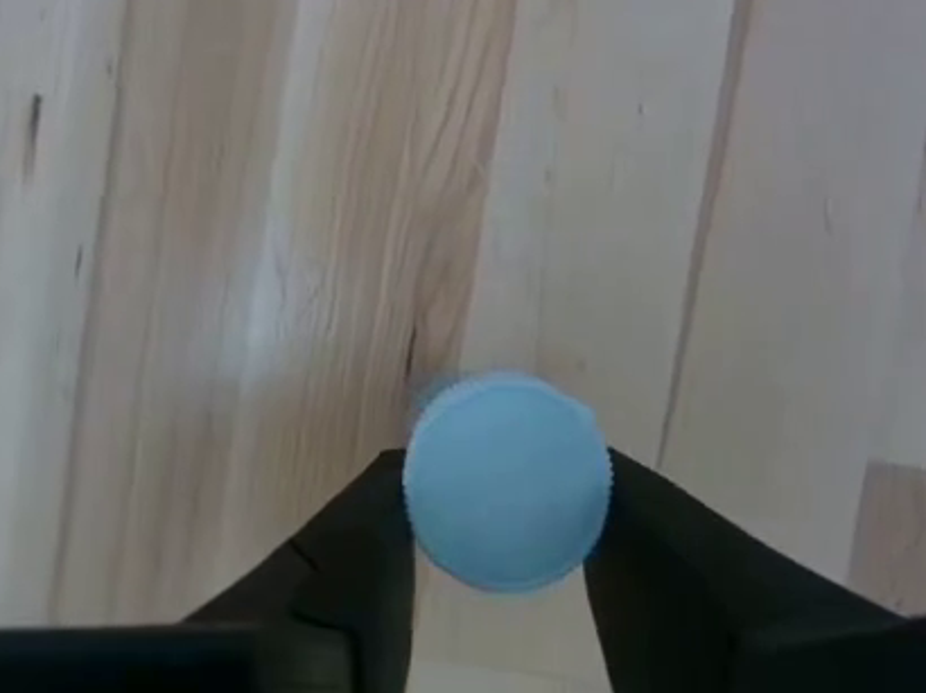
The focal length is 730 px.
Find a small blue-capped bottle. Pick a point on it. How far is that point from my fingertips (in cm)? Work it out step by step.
Where the fingertips would meet: pixel (491, 484), depth ≈ 11.0 cm
Small blue-capped bottle: pixel (509, 486), depth ≈ 8.6 cm
Forward = object depth - fingertip depth = 8.6 - 11.0 = -2.4 cm
Right of the fingertips ≈ 0.0 cm
Down from the fingertips ≈ -0.4 cm
Distance = √(forward² + right² + down²) = √((-2.4)² + 0.0² + (-0.4)²) = 2.4 cm
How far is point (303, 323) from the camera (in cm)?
15.0
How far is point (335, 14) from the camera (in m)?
0.147
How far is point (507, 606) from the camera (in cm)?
15.3
